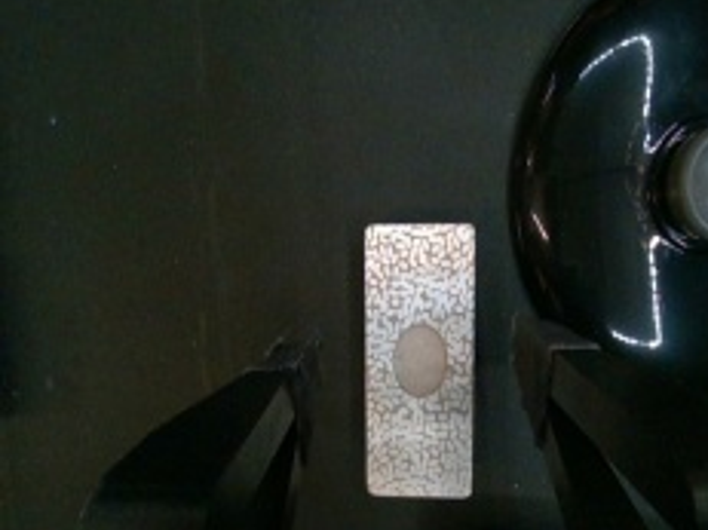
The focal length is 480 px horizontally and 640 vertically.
**Question:** the depth at the flat-lying egg block (centimeters)? Number only.
**Answer:** 16.8

**Question:** To grasp the flat-lying egg block, what opening width is needed (centimeters)? Number only.
**Answer:** 3.5

